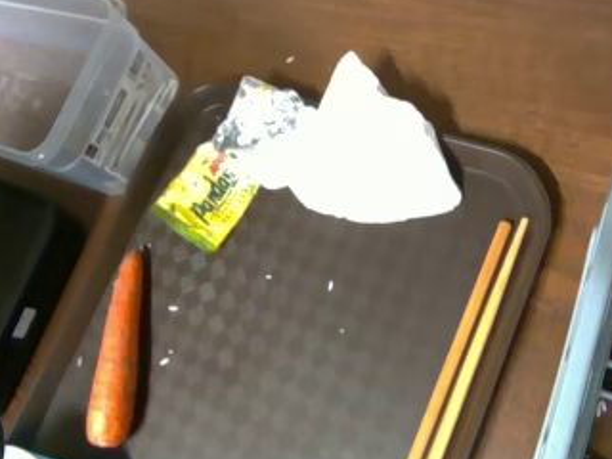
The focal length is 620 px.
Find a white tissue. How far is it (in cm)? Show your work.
Position in the image: (358, 161)
Endpoints: (306, 113), (410, 219)
Size in the image = √((410 − 306)² + (219 − 113)²) = 148 px
Actual size ≈ 10.3 cm
Depth = focal length × actual size ÷ size in the image = 620 × 10.3 ÷ 148 = 43.1 cm
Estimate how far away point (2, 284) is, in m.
0.506
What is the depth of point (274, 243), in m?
0.431
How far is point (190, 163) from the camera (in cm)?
44.8
